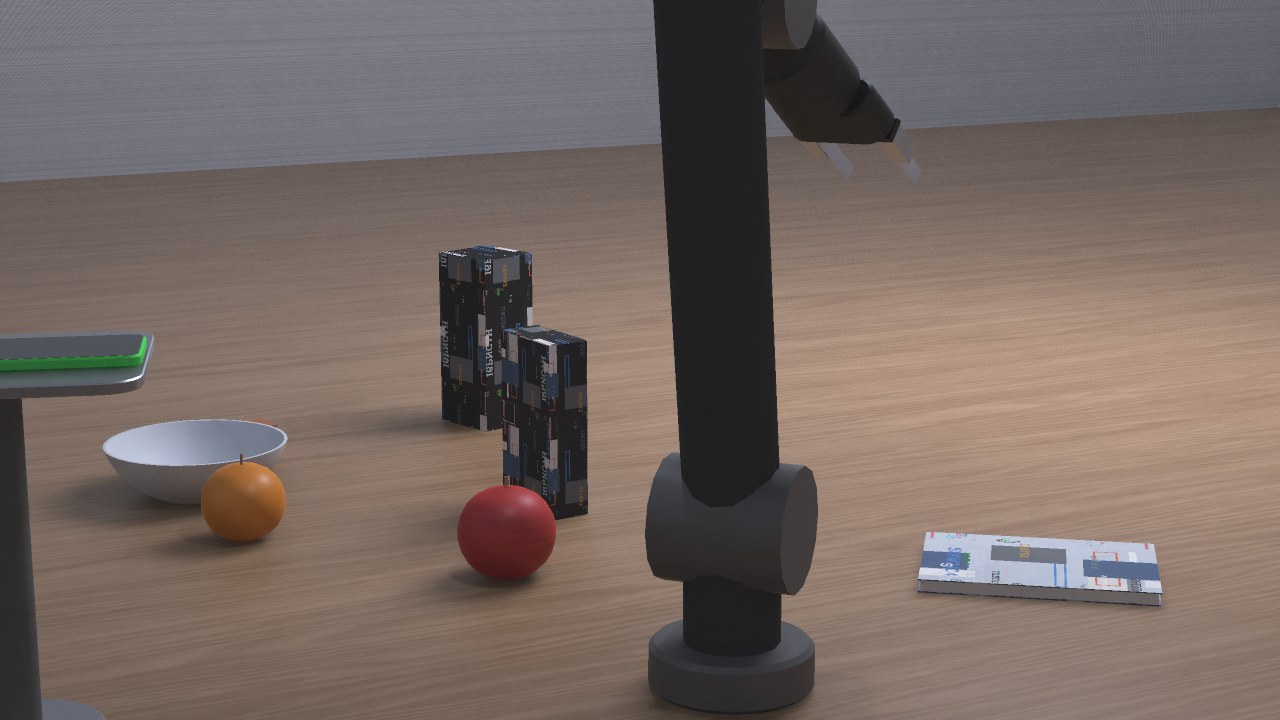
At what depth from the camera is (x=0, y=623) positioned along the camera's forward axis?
140.5 cm

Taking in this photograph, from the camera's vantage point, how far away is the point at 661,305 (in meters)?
2.928

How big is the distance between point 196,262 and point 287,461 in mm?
1202

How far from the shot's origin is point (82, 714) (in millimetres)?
1462

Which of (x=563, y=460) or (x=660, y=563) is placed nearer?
(x=660, y=563)

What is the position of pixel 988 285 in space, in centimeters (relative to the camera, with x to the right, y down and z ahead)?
(50.6, -10.8, 307.5)

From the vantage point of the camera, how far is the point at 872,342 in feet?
8.828

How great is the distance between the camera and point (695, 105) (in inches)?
53.64

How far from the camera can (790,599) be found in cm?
172.1

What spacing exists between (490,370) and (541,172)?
82.15 inches

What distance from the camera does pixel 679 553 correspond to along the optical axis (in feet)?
4.862

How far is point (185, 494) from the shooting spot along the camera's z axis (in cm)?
195.7

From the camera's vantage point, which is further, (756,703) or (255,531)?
(255,531)

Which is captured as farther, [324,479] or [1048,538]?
[324,479]

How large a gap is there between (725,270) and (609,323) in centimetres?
140.9

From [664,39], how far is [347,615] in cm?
57.8

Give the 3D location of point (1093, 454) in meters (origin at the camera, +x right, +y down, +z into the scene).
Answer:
(0.463, 0.096, 2.161)
